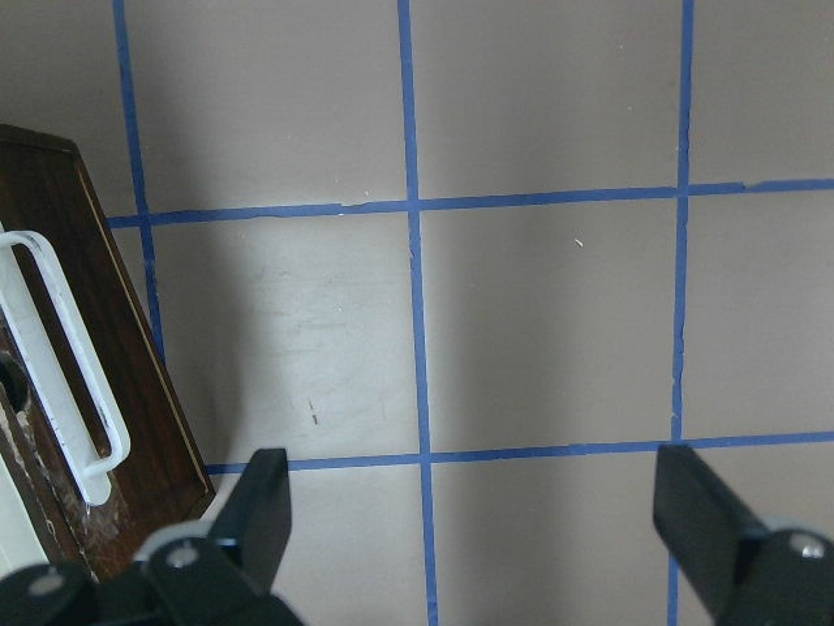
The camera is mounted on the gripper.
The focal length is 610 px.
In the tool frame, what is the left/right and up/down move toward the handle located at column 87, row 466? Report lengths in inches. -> Left by 9.4 in and down by 4.4 in.
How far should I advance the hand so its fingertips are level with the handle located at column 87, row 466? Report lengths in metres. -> 0.216 m.
